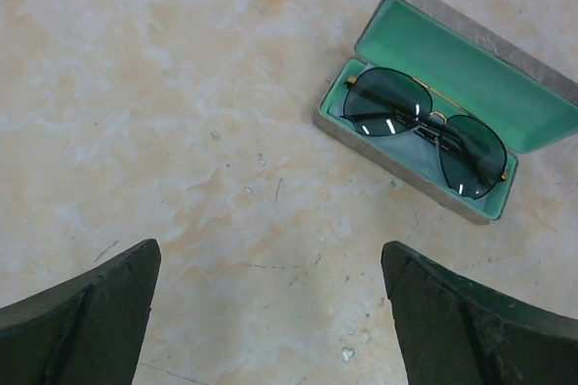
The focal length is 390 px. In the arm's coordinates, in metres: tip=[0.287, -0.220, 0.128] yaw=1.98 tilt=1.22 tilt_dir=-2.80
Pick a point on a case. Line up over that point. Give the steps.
Case: at (415, 34)
Spot straight below the gripper: (242, 287)
Error right in the picture ≈ 0.105 m
Error up in the picture ≈ 0.162 m
Picture right, in the arm's axes = (cos(yaw), sin(yaw)) = (cos(1.98), sin(1.98)) = (-0.398, 0.917)
Picture up, in the arm's axes = (-sin(yaw), cos(yaw)) = (-0.917, -0.398)
Move = error right × picture right + error up × picture up = 0.105 × (-0.398, 0.917) + 0.162 × (-0.917, -0.398) = (-0.190, 0.032) m
New position = tip + move = (0.287, -0.220) + (-0.190, 0.032) = (0.097, -0.188) m
Distance to move = √((-0.190)² + 0.032²) = 0.193 m
Lined up to begin with (within 0.02 m)? 0.193 ≥ 0.02, so no
